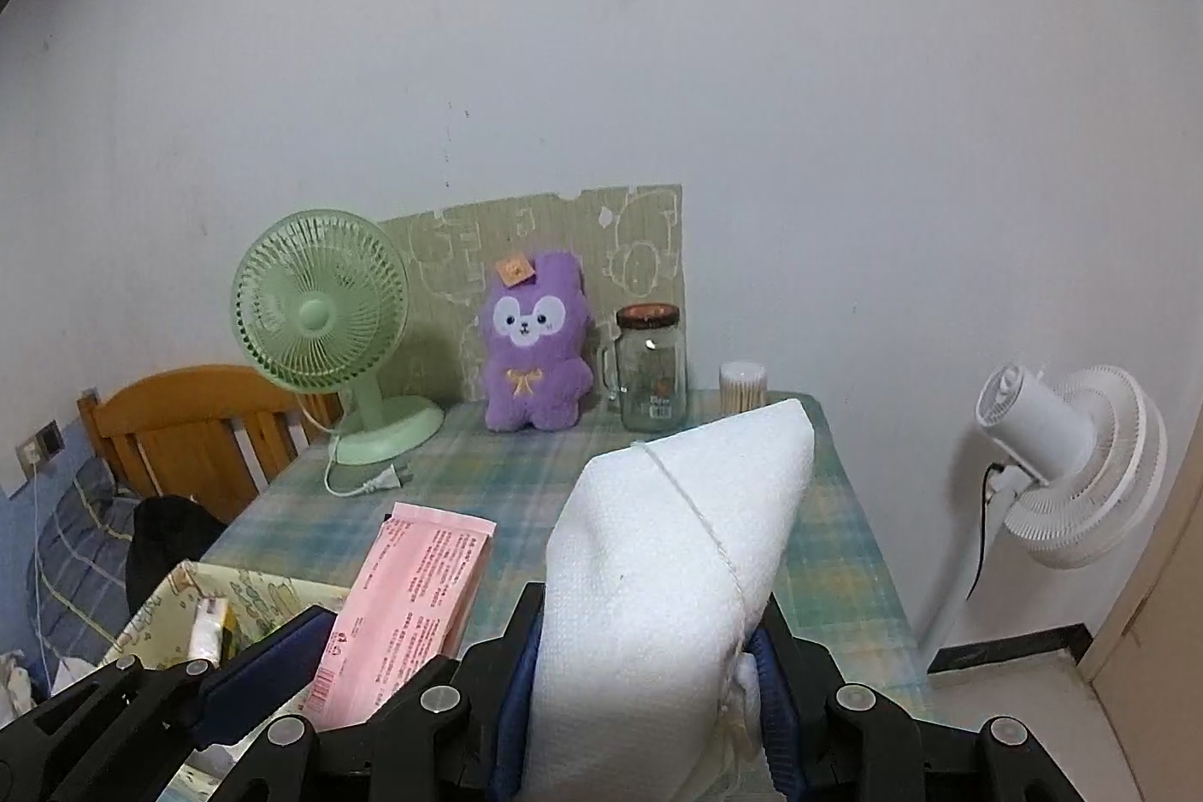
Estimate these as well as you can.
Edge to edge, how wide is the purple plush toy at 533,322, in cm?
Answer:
roughly 11.9 centimeters
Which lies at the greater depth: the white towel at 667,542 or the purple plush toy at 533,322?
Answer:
the purple plush toy
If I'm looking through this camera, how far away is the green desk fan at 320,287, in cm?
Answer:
roughly 45.9 centimeters
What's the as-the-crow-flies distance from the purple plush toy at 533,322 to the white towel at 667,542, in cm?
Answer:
roughly 55.3 centimeters
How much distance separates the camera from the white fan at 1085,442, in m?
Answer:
roughly 0.490 meters
